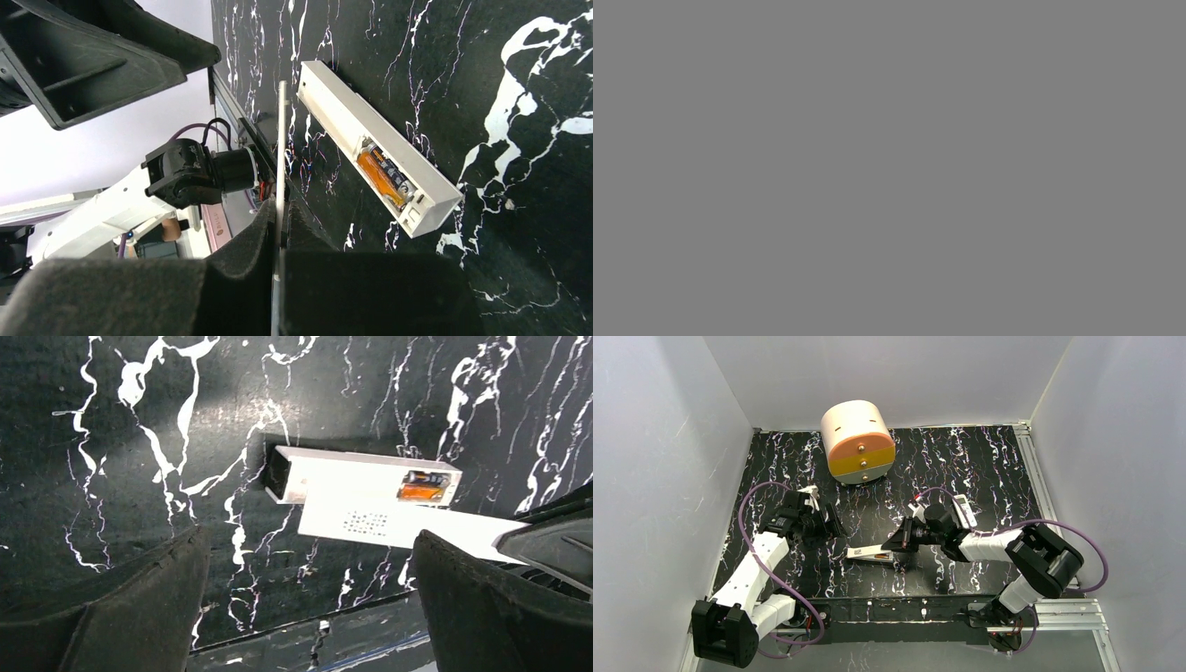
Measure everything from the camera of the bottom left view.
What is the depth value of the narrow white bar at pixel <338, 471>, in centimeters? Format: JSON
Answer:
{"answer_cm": 22.9}
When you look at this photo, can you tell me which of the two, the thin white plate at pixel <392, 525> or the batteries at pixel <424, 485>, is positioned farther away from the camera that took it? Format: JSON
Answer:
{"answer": "batteries"}
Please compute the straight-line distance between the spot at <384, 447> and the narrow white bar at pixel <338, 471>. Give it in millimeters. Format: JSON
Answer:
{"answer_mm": 57}
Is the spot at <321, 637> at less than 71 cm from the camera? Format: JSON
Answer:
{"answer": true}
